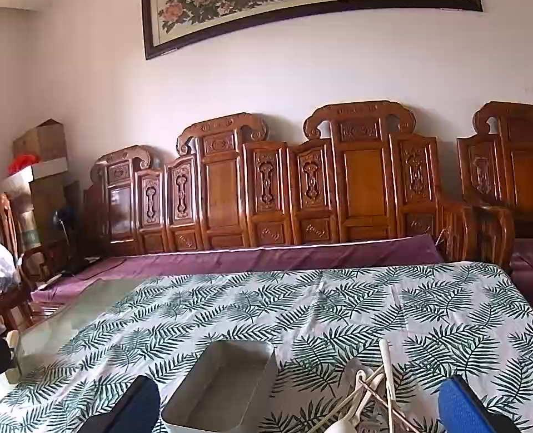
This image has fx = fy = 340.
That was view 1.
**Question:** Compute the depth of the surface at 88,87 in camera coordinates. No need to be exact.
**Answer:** About 7 feet.

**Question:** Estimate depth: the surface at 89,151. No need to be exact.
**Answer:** About 7 feet.

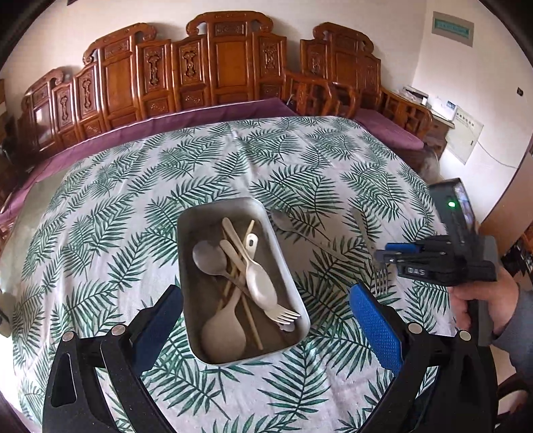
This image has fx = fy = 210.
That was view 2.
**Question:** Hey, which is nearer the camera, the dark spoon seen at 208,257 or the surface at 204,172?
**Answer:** The dark spoon seen at 208,257.

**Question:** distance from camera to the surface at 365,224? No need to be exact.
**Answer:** About 1 foot.

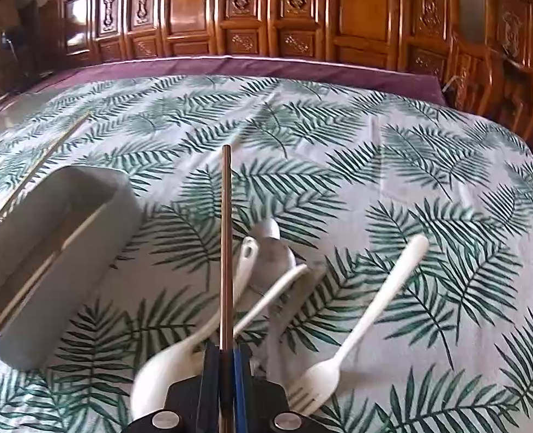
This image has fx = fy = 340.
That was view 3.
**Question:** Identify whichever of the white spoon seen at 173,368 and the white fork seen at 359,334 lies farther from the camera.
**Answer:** The white fork.

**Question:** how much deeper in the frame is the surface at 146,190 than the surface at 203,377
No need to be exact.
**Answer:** About 1 foot.

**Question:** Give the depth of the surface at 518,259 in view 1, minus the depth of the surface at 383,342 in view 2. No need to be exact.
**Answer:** 3 feet.

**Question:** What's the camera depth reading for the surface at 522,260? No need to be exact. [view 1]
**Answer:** About 3 feet.

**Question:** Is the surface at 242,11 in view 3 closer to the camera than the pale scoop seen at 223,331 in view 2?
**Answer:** No.

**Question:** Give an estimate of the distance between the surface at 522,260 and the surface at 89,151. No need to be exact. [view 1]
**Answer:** About 8 feet.

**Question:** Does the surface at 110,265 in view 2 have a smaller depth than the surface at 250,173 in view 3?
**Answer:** Yes.

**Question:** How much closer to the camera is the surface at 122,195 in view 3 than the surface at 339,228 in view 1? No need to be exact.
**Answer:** 4 feet.

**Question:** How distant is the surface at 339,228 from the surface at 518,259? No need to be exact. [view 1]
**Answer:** About 3 feet.

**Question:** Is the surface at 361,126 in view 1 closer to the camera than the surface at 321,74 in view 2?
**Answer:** No.

